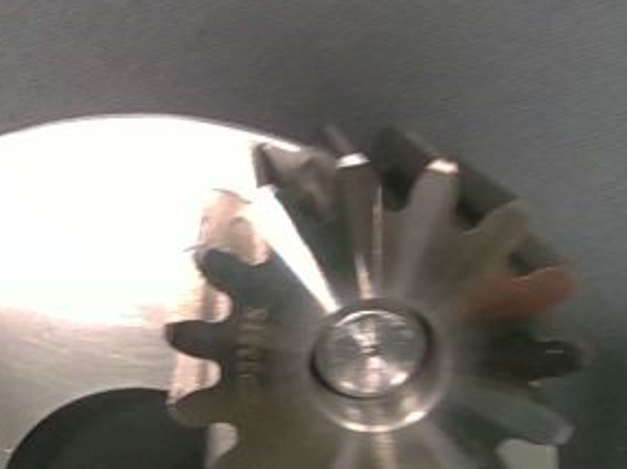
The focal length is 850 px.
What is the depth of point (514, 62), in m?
0.129
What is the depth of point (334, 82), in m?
0.130
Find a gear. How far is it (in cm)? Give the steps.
Location: (375, 349)
Endpoints: (205, 236), (508, 438)
Span in pixels = √((508 - 205)² + (438 - 236)²) = 364 px
Actual span ≈ 4.3 cm
Depth = focal length × actual span / span in pixels = 850 × 4.3 / 364 = 10.0 cm
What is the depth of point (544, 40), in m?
0.128
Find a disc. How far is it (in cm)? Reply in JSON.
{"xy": [5, 290], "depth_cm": 13.2}
